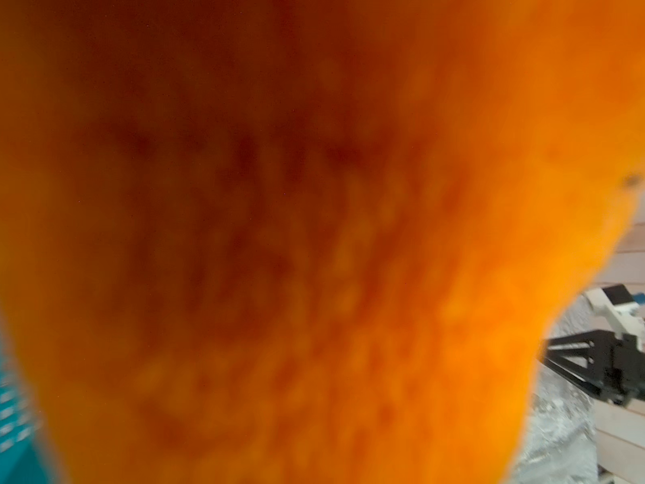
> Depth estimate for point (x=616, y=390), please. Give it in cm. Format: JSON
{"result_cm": 30.7}
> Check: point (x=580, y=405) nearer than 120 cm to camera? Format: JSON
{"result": true}
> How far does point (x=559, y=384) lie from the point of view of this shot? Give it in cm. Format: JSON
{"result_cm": 50.3}
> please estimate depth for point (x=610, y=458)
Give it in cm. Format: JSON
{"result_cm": 56.3}
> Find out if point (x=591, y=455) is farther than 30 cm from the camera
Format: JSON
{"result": true}
